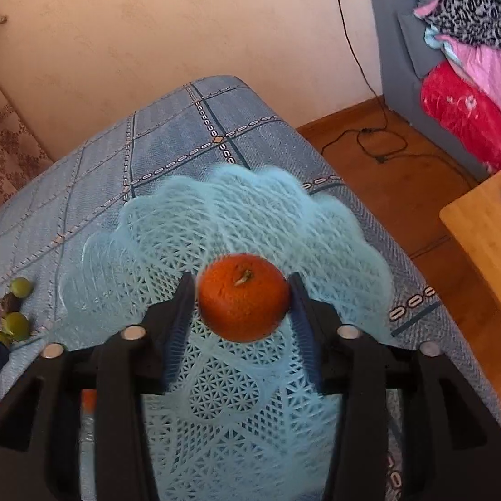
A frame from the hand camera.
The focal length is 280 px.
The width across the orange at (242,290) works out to 0.035 meters.
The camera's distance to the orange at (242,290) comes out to 0.097 meters.
